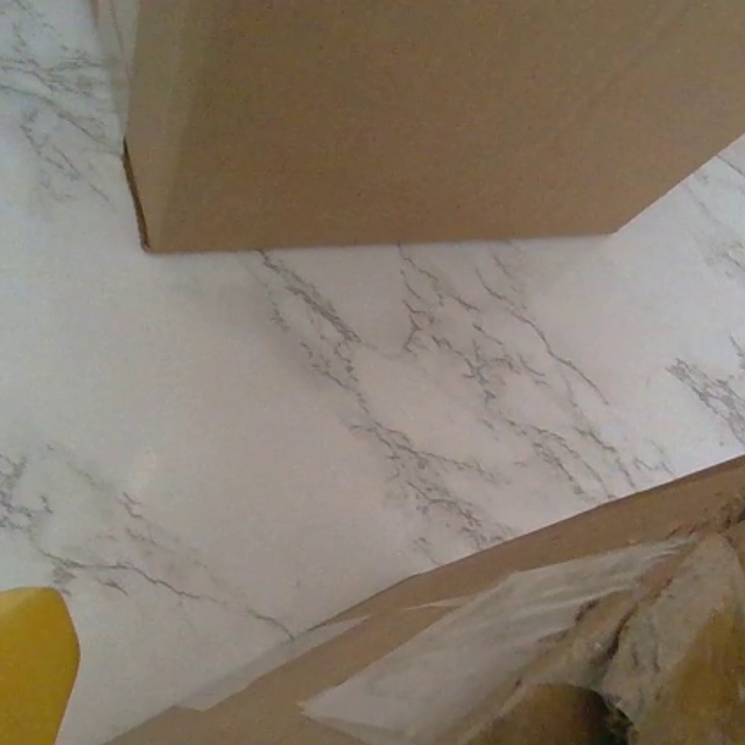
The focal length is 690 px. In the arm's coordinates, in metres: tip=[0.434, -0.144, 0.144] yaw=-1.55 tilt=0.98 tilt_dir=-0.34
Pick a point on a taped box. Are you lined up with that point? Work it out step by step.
Taped box: at (564, 684)
Going straight down, the gripper lands at: (422, 633)
Error right in the picture ≈ 0.002 m
Error up in the picture ≈ -0.007 m
Picture right, in the arm's axes = (cos(yaw), sin(yaw)) = (cos(-1.55), sin(-1.55)) = (0.021, -1.000)
Picture up, in the arm's axes = (-sin(yaw), cos(yaw)) = (1.000, 0.021)
Move = error right × picture right + error up × picture up = 0.002 × (0.021, -1.000) + (-0.007) × (1.000, 0.021) = (-0.007, -0.002) m
Goal = tip + move = (0.434, -0.144) + (-0.007, -0.002) = (0.427, -0.146) m
Distance to move = √((-0.007)² + (-0.002)²) = 0.007 m
Lined up (within 0.02 m)? 0.007 < 0.02, so yes
